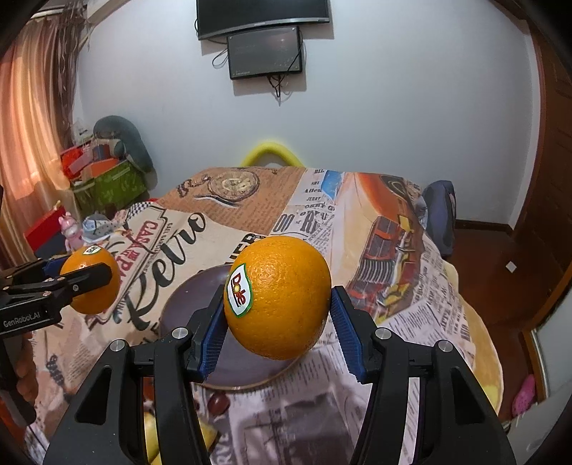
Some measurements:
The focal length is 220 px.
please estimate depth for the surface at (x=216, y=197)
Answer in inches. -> 20
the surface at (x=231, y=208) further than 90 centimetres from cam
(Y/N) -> N
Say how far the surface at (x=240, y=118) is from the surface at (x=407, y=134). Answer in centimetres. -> 99
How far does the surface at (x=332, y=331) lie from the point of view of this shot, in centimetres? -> 25
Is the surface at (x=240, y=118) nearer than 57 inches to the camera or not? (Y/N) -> Y
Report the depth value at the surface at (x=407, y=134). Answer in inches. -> 41
